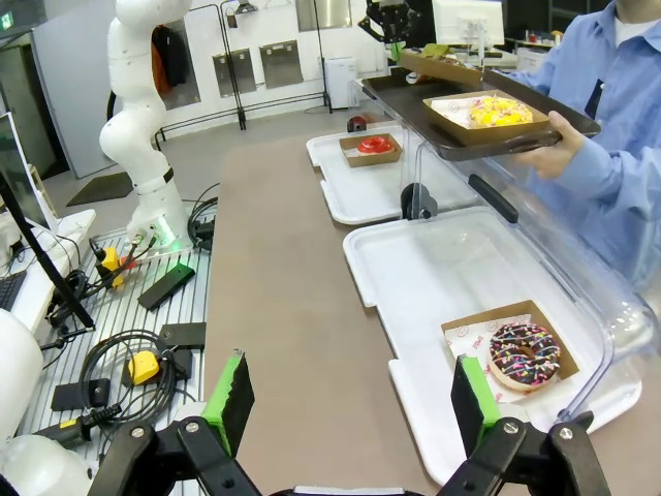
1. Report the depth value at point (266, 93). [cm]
419.5cm
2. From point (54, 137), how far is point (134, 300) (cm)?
469.0cm
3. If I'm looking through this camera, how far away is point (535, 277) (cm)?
53.5cm
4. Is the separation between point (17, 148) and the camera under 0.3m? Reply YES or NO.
NO
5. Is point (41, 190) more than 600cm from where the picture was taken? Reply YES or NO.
NO
